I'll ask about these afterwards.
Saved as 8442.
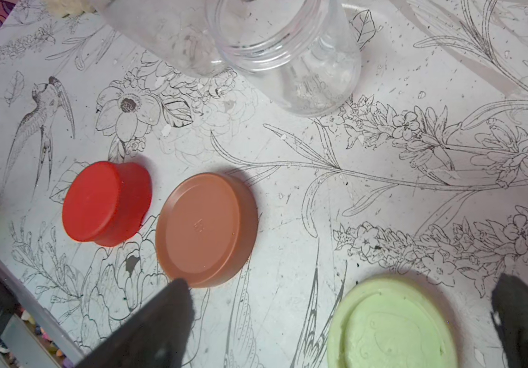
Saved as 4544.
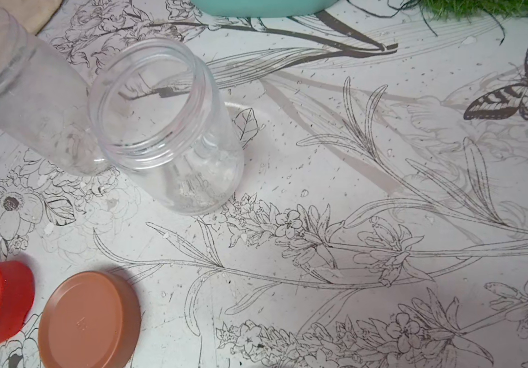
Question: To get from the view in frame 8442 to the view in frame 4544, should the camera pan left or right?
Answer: right

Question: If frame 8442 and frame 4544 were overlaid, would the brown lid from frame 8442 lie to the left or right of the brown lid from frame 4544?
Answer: right

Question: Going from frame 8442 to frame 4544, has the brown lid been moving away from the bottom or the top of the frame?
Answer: the top

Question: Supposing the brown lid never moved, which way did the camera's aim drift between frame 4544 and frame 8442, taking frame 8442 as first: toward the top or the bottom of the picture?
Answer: the top

